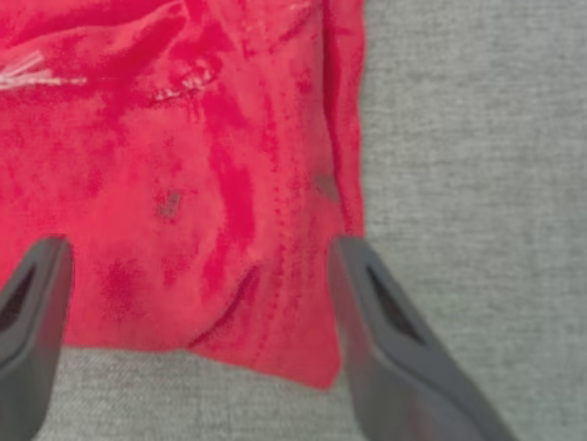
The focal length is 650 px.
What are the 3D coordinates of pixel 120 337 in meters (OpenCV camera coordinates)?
(-0.039, 0.026, 0.140)

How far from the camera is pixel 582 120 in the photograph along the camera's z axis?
157 mm

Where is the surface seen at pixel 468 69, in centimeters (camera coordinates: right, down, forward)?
(4.0, -3.5, 15.9)

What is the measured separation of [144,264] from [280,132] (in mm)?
41

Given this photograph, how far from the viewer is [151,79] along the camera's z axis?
0.151 metres

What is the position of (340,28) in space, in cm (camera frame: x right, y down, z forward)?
(1.1, -4.5, 15.3)

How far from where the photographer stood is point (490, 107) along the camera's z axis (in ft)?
0.514

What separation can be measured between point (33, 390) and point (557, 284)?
0.113 metres

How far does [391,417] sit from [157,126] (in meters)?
0.091

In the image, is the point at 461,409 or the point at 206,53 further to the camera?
the point at 206,53

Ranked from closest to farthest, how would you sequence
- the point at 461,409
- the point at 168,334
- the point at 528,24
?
1. the point at 461,409
2. the point at 168,334
3. the point at 528,24

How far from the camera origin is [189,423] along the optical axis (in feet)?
0.462

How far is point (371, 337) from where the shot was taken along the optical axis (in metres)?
0.087

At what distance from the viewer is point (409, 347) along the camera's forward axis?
0.281ft

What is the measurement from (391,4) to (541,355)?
87 millimetres

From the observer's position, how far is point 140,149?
0.147 metres

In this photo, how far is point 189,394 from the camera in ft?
0.464

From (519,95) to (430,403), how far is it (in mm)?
100

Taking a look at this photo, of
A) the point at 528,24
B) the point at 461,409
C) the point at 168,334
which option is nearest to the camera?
the point at 461,409

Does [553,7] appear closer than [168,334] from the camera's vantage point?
No

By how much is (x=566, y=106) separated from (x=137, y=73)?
0.325ft

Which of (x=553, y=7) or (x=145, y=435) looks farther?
(x=553, y=7)

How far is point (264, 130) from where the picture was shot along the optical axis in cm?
14.0
